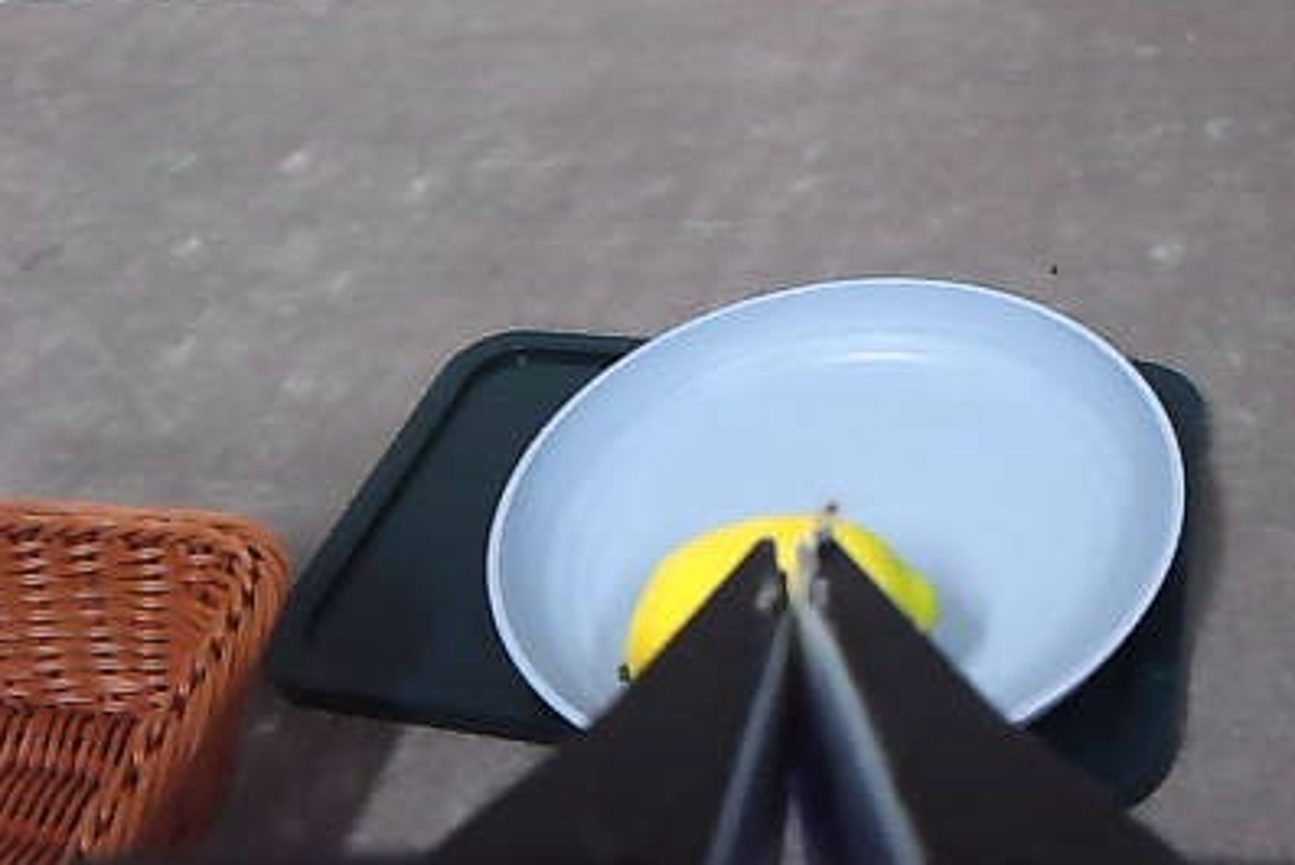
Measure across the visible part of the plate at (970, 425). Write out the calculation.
Actual size ≈ 19.9 cm
Edges: (500, 502), (1181, 497)
Size in the image = √((1181 − 500)² + (502 − 497)²) = 681 px
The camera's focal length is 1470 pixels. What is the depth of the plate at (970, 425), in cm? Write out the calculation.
Depth = focal length × actual size / size in the image = 1470 × 19.9 / 681 = 43.0 cm
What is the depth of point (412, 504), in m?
0.497
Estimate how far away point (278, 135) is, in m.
0.747
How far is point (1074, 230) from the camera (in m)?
0.561
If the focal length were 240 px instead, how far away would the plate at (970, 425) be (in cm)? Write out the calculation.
Depth = focal length × actual size / size in the image = 240 × 19.9 / 681 = 7.0 cm
